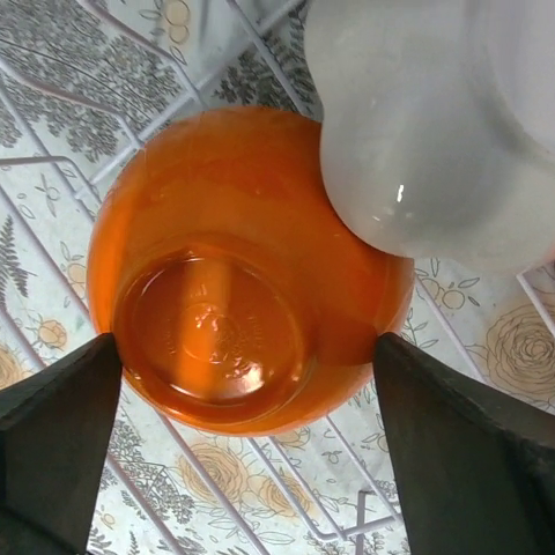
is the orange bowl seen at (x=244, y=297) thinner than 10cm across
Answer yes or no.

yes

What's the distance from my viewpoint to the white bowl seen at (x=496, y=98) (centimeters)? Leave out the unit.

11.3

